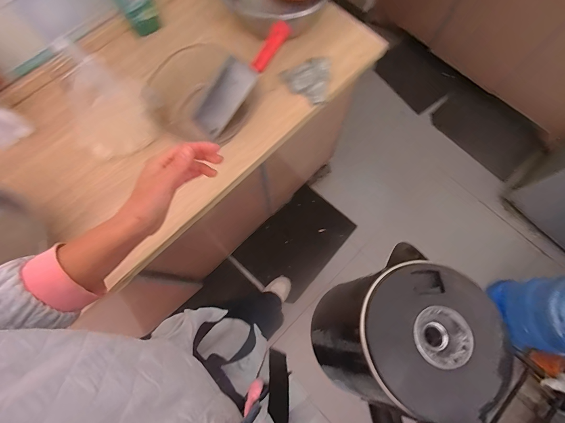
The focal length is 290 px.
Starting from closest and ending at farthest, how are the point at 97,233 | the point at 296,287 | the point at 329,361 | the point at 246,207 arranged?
the point at 97,233 < the point at 329,361 < the point at 246,207 < the point at 296,287

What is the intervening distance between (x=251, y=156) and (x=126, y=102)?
10.89 inches

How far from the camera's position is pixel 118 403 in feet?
0.621

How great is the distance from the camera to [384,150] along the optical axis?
5.069 ft

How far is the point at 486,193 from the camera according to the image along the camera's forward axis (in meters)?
1.410

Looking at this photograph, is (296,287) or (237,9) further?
(296,287)

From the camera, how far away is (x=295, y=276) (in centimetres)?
127.1

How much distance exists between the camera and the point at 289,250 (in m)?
1.288

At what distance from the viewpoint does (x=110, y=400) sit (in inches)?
7.36

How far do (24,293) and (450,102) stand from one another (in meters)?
1.786

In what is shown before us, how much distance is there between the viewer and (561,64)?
1178mm

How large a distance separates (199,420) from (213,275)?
0.994m

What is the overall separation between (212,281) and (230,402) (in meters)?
0.950

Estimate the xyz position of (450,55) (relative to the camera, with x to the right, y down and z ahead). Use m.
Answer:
(0.825, -0.765, 1.410)

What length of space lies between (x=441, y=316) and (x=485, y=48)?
159.2cm

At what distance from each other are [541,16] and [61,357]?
1734 millimetres

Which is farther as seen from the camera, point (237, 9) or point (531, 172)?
point (531, 172)

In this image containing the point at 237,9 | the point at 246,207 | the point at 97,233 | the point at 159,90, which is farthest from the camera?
the point at 246,207

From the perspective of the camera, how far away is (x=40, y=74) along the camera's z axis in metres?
0.628

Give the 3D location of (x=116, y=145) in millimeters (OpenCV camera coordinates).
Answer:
(-347, -138, 601)

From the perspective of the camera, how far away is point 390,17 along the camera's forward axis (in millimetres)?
1508

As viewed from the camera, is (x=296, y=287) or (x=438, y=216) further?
(x=438, y=216)

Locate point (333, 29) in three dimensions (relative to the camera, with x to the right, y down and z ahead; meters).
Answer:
(0.127, -0.453, 0.715)
